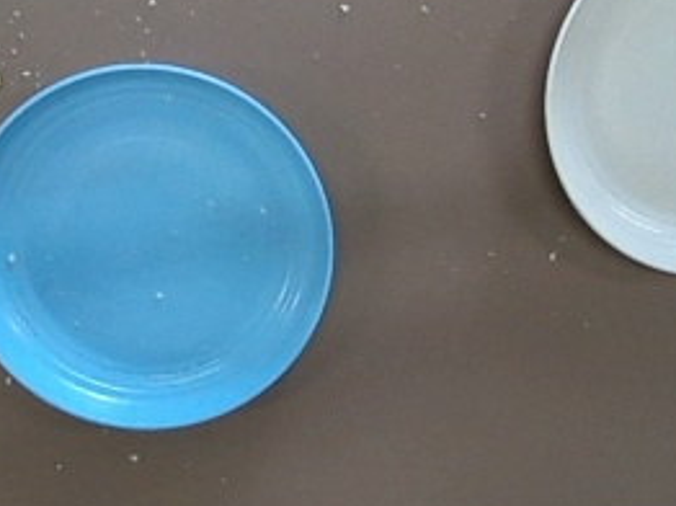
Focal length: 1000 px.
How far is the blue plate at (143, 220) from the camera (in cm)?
54.1
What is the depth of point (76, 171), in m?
0.532
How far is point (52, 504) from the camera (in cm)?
58.0
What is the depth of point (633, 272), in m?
0.569
